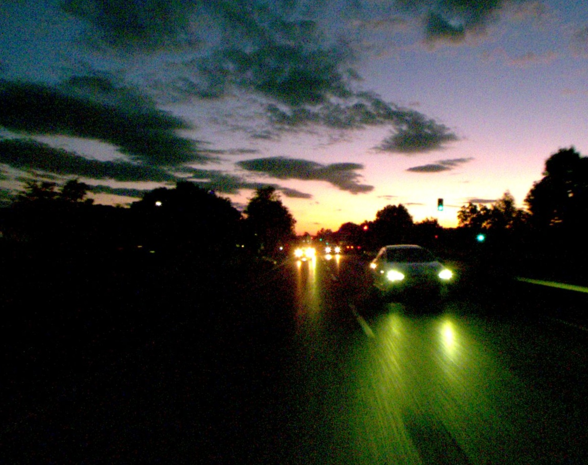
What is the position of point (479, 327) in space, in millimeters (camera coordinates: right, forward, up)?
(3552, 8344, -1801)

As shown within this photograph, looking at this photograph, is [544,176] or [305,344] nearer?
[305,344]

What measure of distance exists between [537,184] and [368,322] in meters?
44.3

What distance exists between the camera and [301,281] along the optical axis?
20.1 metres

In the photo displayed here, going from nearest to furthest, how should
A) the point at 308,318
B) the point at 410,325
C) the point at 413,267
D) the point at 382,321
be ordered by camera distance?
the point at 410,325
the point at 382,321
the point at 308,318
the point at 413,267

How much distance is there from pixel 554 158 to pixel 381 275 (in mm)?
41906

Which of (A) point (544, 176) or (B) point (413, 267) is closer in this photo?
(B) point (413, 267)

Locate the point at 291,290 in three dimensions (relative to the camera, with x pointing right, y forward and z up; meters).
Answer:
(0.03, 16.31, -2.09)

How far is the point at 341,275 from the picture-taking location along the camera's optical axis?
73.6 feet

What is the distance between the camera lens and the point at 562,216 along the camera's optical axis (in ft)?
145

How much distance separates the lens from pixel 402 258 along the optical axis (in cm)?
1557

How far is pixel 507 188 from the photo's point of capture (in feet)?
176

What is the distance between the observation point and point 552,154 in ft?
153

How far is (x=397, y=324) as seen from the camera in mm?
8934

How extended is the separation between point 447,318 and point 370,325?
1.76 metres

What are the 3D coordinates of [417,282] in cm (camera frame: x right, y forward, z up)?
(375, 1328, -149)

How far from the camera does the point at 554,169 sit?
45654mm

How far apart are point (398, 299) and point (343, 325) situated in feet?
13.8

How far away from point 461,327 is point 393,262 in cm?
610

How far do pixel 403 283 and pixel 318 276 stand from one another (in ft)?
32.5

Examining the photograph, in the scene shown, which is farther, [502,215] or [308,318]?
[502,215]

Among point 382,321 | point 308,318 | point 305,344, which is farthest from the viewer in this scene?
point 308,318

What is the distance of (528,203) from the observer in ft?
153
